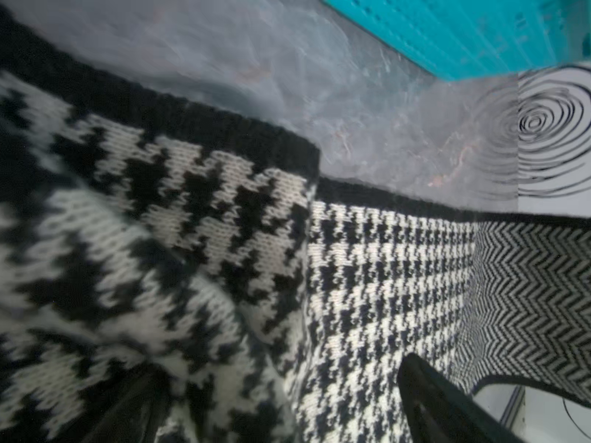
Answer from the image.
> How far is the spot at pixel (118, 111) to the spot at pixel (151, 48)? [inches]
I'd say 1.0 inches.
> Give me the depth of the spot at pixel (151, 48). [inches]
About 3.4 inches.
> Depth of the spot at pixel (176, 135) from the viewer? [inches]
It's roughly 3.6 inches from the lens.
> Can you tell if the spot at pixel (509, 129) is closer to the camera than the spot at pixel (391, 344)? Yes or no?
No
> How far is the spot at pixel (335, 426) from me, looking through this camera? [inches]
About 6.3 inches from the camera.
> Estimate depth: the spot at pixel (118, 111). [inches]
Close to 3.1 inches.
